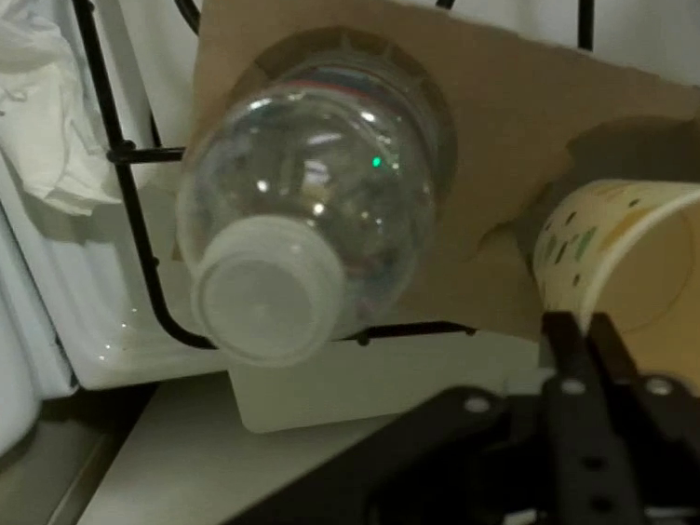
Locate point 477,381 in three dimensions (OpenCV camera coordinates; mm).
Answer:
(76, 71, 399)

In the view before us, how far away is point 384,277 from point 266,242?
0.048 m

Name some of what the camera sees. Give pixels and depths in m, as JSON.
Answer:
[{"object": "stove grate", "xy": [587, 1], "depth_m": 0.293}]

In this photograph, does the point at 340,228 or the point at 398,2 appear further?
the point at 398,2

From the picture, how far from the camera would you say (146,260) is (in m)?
0.381

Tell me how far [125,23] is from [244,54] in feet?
0.475

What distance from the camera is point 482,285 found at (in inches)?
9.93

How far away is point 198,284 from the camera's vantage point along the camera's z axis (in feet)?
0.422

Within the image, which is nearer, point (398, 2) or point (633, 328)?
point (398, 2)

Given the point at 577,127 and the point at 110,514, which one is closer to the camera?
the point at 577,127

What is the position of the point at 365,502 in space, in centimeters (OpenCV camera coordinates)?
(0.2, 3.3, 9.4)

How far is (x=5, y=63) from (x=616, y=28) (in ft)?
0.962

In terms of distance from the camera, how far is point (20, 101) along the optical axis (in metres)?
0.364

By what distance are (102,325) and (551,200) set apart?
28.6cm

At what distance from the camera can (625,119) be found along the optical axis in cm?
22.6

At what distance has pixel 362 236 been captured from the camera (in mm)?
156

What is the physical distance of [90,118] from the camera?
0.364 metres

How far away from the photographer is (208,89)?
238mm
